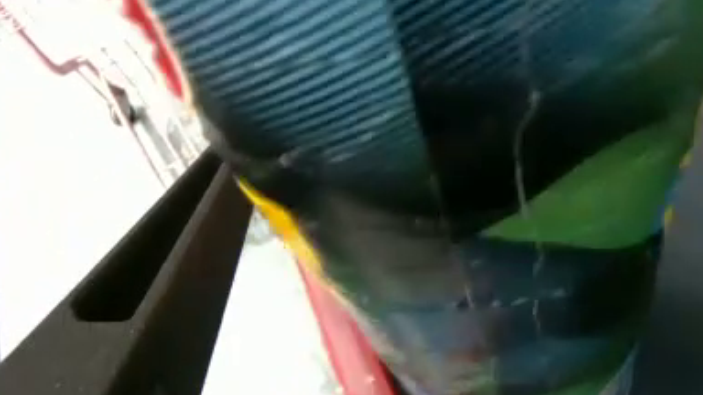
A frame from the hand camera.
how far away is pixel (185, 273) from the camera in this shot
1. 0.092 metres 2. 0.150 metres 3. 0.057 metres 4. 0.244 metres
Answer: 1
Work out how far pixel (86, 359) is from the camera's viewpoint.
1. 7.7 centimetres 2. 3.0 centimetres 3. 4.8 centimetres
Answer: 1
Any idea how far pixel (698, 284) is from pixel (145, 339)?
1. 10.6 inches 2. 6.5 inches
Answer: 2
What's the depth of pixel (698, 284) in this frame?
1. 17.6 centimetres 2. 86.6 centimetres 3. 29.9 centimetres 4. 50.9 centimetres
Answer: 1
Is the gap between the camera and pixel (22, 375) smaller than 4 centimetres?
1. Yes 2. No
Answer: 2
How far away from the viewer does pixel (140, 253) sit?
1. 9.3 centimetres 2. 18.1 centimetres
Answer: 1
